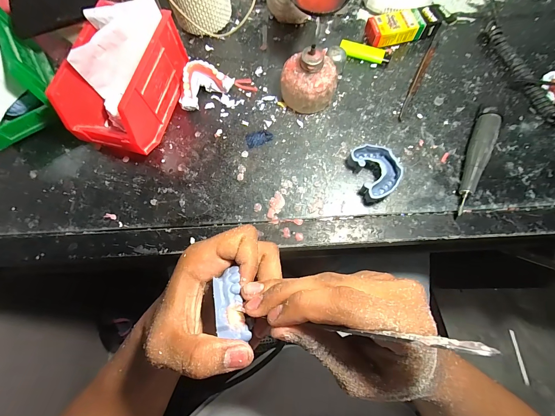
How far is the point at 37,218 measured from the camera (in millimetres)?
358

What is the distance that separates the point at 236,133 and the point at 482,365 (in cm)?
112.1

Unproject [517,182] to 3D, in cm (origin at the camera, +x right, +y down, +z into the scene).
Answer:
(30.9, -3.3, 35.0)

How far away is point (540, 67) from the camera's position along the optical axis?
1.311ft

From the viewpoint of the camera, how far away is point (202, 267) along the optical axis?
0.656 ft

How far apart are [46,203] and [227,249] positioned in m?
0.318

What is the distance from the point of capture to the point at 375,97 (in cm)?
39.5

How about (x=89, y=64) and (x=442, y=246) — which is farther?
(x=442, y=246)

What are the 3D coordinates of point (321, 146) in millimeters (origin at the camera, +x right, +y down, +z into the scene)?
(61, -84, 376)

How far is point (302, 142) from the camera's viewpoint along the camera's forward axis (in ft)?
1.241

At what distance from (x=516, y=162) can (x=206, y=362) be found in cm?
43.4

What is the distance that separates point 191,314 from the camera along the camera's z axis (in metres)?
0.195

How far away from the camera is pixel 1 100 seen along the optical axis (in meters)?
0.355

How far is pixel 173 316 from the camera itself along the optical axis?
0.621 feet

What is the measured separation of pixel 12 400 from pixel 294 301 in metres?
0.820

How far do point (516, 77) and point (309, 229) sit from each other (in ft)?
1.200

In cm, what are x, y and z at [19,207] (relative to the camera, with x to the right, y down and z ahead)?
(-34.3, -0.1, 36.2)

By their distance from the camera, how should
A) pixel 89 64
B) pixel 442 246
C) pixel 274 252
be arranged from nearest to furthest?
pixel 274 252 < pixel 89 64 < pixel 442 246

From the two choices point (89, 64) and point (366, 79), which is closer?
point (89, 64)

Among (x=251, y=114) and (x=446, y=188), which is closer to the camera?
(x=446, y=188)

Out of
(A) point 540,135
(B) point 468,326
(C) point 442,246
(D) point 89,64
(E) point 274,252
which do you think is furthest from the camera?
(B) point 468,326

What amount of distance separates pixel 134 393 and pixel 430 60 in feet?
1.796

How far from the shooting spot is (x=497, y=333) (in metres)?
0.976
